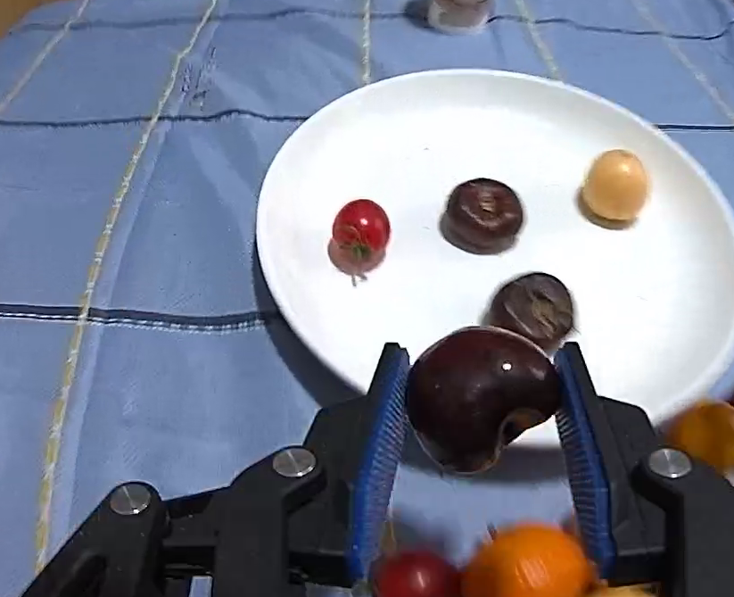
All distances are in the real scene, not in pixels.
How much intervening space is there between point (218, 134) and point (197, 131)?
0.017 metres

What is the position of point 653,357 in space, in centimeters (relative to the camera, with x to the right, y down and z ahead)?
(13.4, 3.1, 23.5)

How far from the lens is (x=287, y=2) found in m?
0.466

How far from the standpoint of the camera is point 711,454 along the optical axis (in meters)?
0.189

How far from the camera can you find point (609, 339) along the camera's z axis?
0.813 feet

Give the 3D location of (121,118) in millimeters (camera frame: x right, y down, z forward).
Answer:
(-187, -124, 363)

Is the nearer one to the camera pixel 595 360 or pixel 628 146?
pixel 595 360

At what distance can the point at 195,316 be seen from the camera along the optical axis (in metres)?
0.266

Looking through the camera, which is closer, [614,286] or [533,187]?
[614,286]

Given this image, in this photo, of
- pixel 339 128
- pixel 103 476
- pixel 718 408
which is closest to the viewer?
pixel 718 408

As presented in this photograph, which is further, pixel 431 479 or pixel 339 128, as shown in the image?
pixel 339 128

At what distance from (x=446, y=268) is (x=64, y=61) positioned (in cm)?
39.6

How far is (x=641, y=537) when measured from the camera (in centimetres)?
6.4

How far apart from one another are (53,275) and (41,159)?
0.370 ft

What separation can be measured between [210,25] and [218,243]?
27.1cm

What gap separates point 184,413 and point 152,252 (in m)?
0.098

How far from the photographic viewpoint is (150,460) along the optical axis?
0.224m

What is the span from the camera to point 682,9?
50.2 centimetres

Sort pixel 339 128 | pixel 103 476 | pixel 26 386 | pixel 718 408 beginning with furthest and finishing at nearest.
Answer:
1. pixel 339 128
2. pixel 26 386
3. pixel 103 476
4. pixel 718 408

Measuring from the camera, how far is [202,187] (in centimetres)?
31.8

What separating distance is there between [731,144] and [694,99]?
66mm

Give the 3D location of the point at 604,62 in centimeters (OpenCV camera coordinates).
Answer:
(20.5, -20.7, 41.9)

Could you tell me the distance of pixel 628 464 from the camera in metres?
0.078
